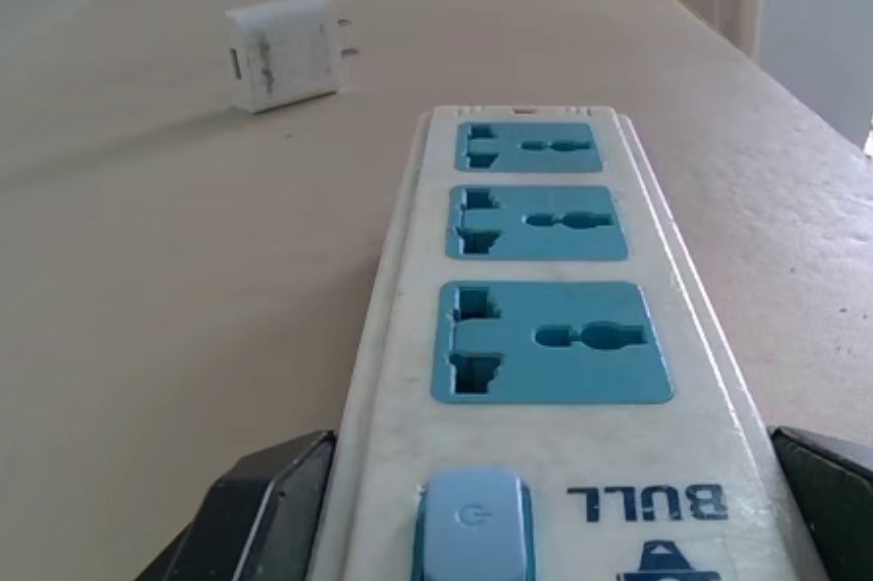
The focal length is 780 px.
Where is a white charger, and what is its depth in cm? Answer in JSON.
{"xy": [283, 48], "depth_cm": 29.9}
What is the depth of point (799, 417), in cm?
15.4
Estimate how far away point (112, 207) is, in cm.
24.5
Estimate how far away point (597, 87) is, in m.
0.331
